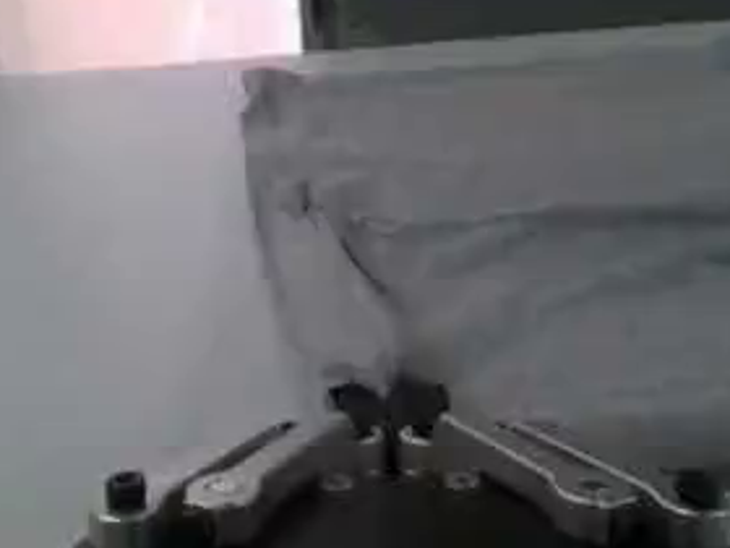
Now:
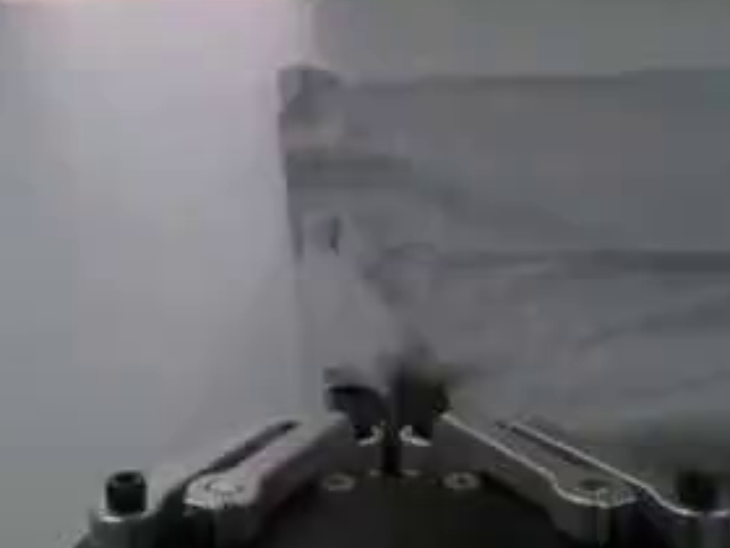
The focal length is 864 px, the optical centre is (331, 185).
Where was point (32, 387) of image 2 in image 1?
out of view
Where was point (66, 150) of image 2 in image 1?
out of view
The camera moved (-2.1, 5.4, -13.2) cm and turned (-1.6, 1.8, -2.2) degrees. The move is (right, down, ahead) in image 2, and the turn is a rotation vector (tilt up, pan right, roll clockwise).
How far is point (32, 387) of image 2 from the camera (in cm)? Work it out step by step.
Match in image 1: out of view, so can't triangulate
Estimated depth ≈ 27.7 cm
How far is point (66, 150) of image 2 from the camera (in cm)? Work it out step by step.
Match in image 1: out of view, so can't triangulate
Estimated depth ≈ 43.3 cm
